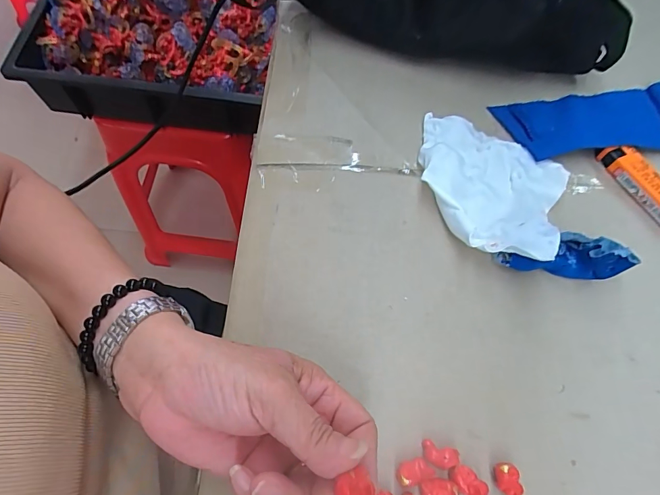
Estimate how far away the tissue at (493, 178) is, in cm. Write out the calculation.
Edge pixels: (421, 177), (568, 177)
Physical size ≈ 10.9 cm
Apparent size = 568 − 421 = 147 px
Focal length ≈ 390 px
Distance = focal length × physical size / apparent size = 390 × 10.9 / 147 = 28.9 cm
